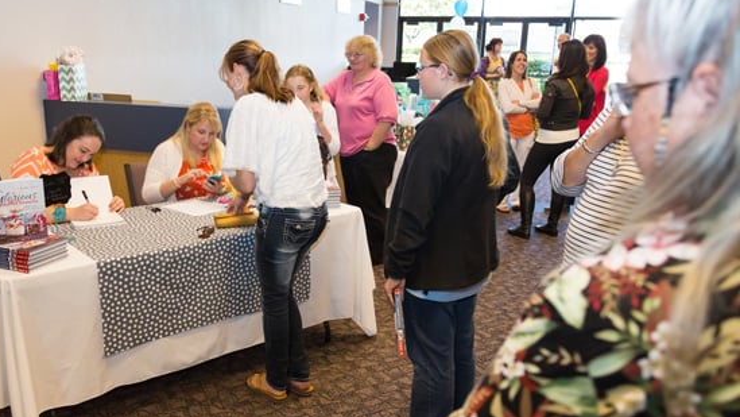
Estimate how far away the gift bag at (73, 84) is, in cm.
393.9
